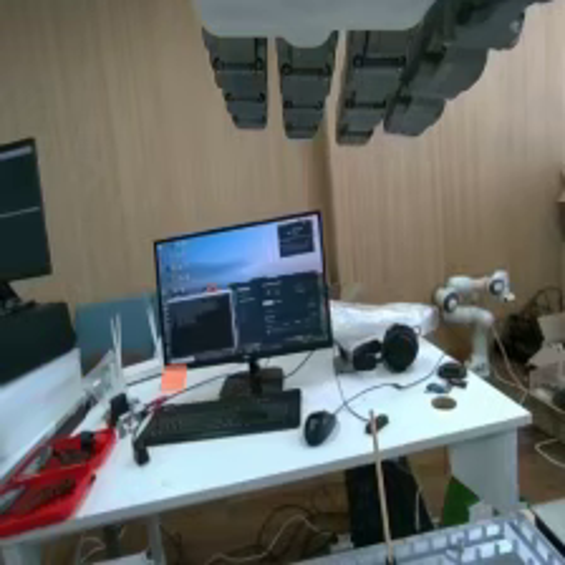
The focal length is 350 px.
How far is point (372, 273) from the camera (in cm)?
258.3
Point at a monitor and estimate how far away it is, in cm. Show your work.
Pixel: (248, 293)
Edges: (159, 305), (327, 287)
Size in the image = sqrt((327 - 159)^2 + (305 - 287)^2) = 169 px
Actual size ≈ 53.7 cm
Depth = focal length * actual size / size in the image = 350 * 53.7 / 169 = 111.2 cm
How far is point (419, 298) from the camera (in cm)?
262.5
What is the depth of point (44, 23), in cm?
247.1
